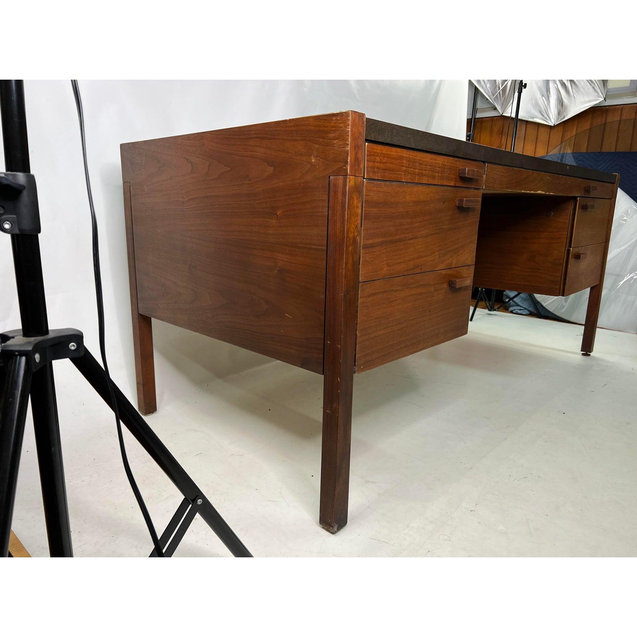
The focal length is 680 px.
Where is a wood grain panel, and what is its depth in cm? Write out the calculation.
Position in the image: (240, 230)
Opposite edges: (215, 337), (267, 123)
Size in the image = √((267 − 215)² + (337 − 123)²) = 220 px
True size ≈ 46.2 cm
Distance from the camera = focal length × true size / size in the image = 680 × 46.2 / 220 = 142.8 cm
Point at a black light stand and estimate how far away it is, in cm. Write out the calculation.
Position in the image: (517, 111)
Opposite edges: (511, 151), (522, 79)
Size in the image = √((522 − 511)² + (151 − 79)²) = 73 px
True size ≈ 31.9 cm
Distance from the camera = focal length × true size / size in the image = 680 × 31.9 / 73 = 297.2 cm
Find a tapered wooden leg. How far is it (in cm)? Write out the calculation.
Position in the image: (339, 344)
Opposite edges: (332, 530), (347, 176)
Size in the image = √((347 − 332)² + (530 − 176)²) = 354 px
True size ≈ 67.5 cm
Distance from the camera = focal length × true size / size in the image = 680 × 67.5 / 354 = 129.7 cm
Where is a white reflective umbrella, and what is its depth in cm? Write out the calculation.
Position in the image: (545, 97)
Opposite edges: (480, 91), (604, 97)
Size in the image = √((604 − 480)² + (97 − 91)²) = 124 px
True size ≈ 68.5 cm
Distance from the camera = focal length × true size / size in the image = 680 × 68.5 / 124 = 375.6 cm
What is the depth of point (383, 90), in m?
2.73
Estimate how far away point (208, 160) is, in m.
1.47
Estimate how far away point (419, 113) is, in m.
2.98
